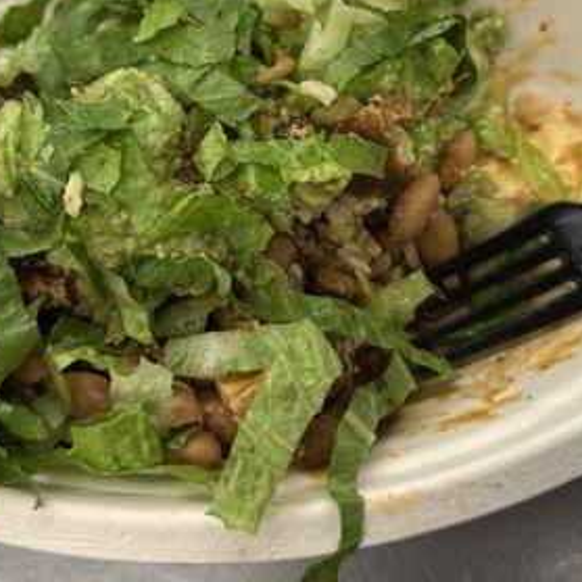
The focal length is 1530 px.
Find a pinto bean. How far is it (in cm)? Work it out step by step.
Position in the image: (414, 209)
Edges: (395, 243), (432, 174)
Size in pixels = √((432 − 395)² + (243 − 174)²) = 78 px
Physical size ≈ 1.6 cm
Distance = focal length × physical size ÷ size in pixels = 1530 × 1.6 ÷ 78 = 31.4 cm
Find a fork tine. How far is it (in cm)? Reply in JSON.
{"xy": [518, 326], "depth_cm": 29.9}
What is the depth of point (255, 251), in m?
0.287
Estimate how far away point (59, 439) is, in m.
0.289
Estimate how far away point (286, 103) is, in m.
0.298
